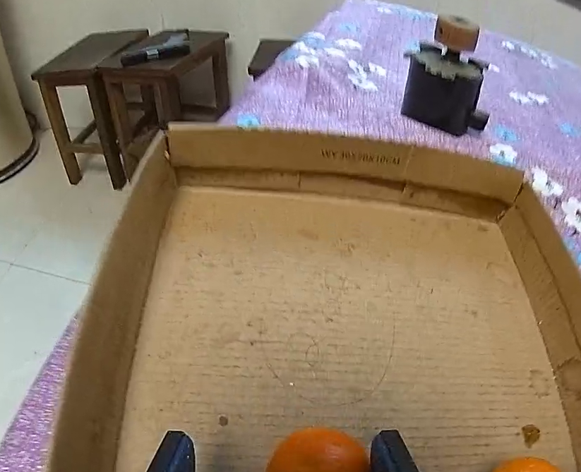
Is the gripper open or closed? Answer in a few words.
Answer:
Open, with its fingers apart
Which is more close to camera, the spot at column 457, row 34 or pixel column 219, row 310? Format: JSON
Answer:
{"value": "pixel column 219, row 310"}
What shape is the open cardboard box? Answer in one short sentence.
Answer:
The cardboard box is rectangular with low sides.
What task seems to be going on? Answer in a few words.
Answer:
Picking or placing a round orange object
